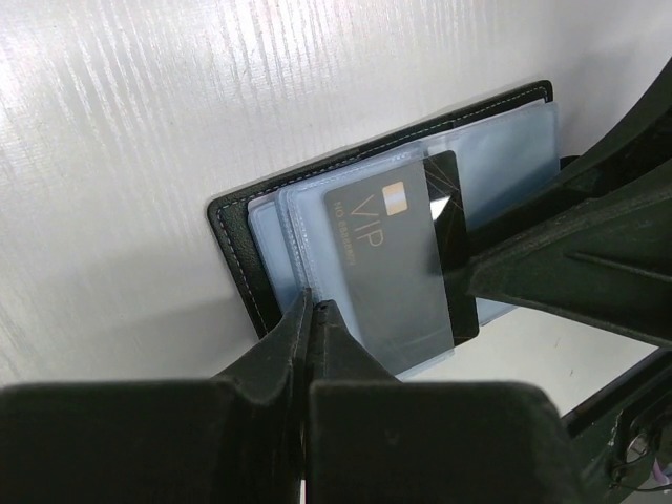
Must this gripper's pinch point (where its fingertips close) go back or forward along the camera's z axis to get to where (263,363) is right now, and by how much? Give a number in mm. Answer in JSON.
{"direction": "back", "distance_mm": 63}

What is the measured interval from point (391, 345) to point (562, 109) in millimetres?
141

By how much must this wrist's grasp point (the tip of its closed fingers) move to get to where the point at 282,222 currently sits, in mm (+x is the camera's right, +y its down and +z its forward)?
(-12, -30, -11)

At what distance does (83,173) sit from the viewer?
115mm

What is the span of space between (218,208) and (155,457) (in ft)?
0.366

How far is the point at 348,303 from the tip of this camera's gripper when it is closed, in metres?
0.011

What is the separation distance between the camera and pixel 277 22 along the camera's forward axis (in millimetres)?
127

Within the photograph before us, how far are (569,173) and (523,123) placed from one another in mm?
29

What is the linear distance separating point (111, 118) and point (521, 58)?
0.162m

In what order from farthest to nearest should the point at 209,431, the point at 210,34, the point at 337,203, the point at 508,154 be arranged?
the point at 508,154
the point at 337,203
the point at 210,34
the point at 209,431

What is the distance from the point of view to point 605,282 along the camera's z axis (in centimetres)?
14.2

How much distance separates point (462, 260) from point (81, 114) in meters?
0.141

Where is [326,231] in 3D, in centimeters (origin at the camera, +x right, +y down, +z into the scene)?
(-0.4, -0.9, 14.3)

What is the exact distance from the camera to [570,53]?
18.8 centimetres

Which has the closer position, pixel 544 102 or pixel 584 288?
pixel 584 288

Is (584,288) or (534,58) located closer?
(584,288)

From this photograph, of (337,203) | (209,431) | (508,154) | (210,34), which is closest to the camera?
(209,431)

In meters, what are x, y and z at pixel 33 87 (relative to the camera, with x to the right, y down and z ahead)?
(-0.079, -0.044, 0.105)

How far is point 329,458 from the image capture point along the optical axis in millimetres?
30

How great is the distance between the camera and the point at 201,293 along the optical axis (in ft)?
0.462

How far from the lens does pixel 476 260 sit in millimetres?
152

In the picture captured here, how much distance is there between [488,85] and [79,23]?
0.481 ft

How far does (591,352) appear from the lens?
27.8 cm

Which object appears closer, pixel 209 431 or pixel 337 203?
pixel 209 431

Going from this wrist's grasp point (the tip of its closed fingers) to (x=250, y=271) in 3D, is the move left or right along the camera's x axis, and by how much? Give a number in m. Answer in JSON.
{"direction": "left", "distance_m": 0.024}

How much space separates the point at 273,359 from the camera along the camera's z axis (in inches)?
3.49

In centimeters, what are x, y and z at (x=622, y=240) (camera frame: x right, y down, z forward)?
(9.4, -0.5, 13.4)
